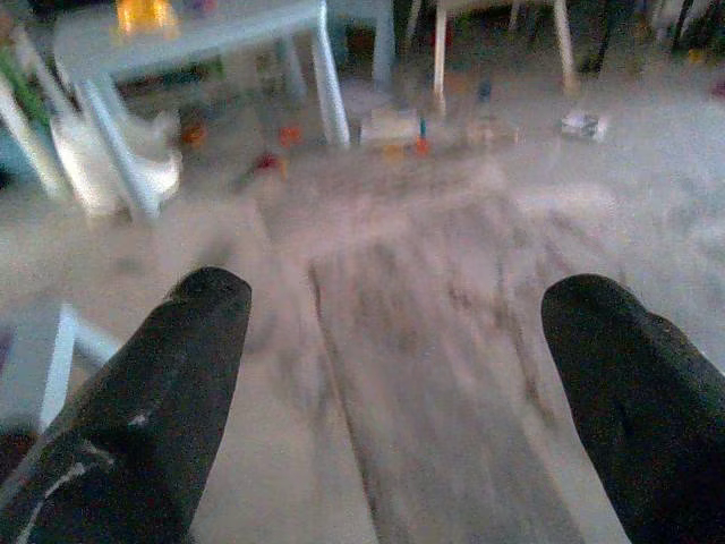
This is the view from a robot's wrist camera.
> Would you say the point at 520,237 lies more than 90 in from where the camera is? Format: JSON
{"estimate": false}
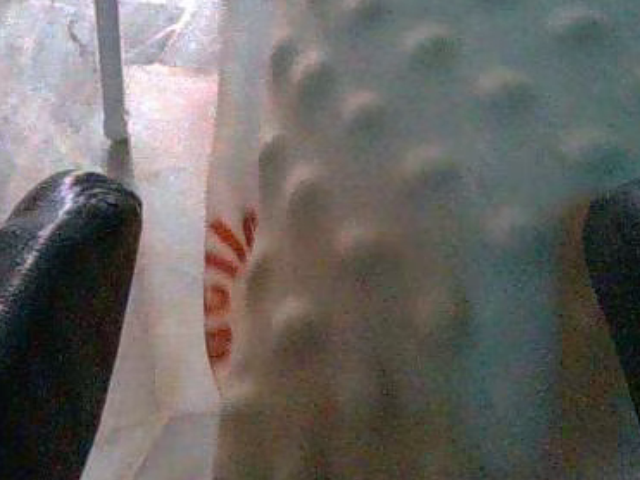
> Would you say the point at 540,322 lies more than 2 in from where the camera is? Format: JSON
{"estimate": true}
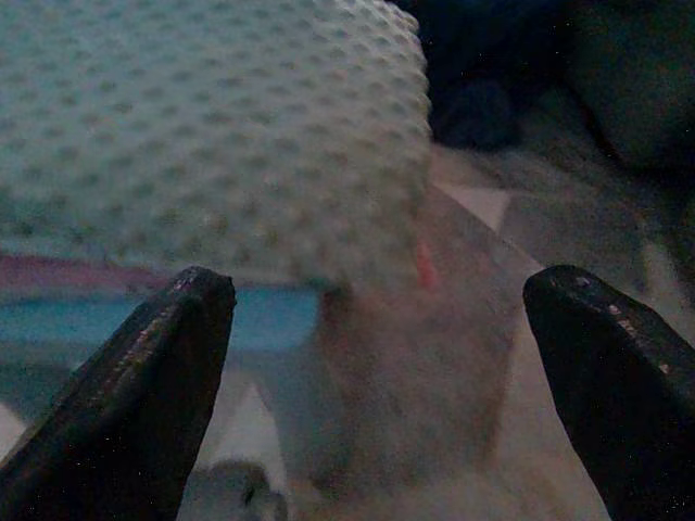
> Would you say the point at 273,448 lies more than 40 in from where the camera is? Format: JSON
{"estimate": false}
